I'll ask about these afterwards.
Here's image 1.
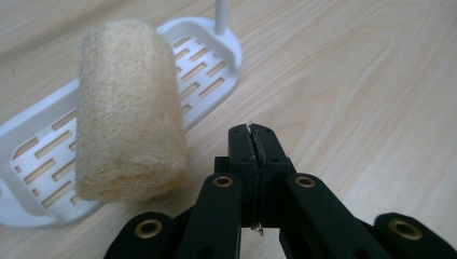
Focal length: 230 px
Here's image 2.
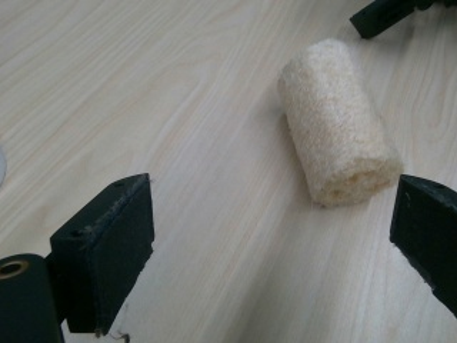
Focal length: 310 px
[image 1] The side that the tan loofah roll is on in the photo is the left.
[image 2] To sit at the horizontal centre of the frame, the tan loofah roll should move left.
